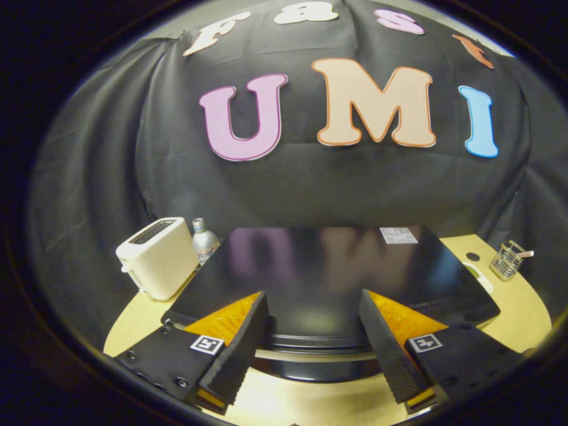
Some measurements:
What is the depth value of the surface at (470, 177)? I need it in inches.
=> 15.8 inches.
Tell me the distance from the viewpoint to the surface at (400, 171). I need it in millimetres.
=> 470 millimetres.
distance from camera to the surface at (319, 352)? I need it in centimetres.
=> 10.3 centimetres.
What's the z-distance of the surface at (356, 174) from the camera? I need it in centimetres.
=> 50.8 centimetres.
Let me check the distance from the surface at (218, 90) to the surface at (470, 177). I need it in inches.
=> 35.2 inches.
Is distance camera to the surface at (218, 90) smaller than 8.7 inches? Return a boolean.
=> False
